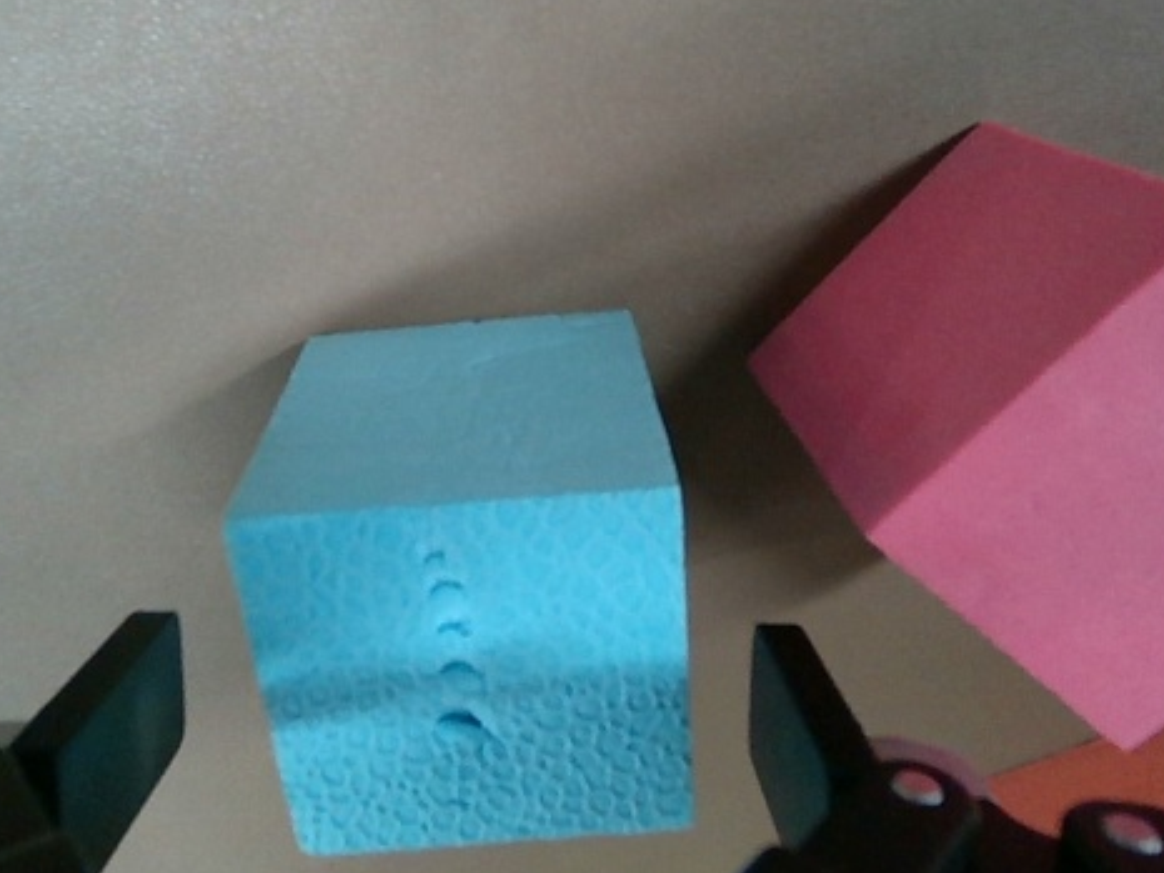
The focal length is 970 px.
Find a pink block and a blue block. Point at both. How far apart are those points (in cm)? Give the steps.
Pink block: pixel (1052, 383), depth: about 12.2 cm
Blue block: pixel (456, 514), depth: about 12.2 cm
Difference across the image: about 7.7 cm
Depth difference = 12.2 - 12.2 = 0.0 cm
Straight-line distance = sqrt(difference across the image^2 + depth difference^2) = sqrt(7.7^2 + 0.0^2) = 7.7 cm
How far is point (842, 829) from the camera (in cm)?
9.6
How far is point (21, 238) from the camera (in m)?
0.17
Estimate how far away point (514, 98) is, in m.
0.17
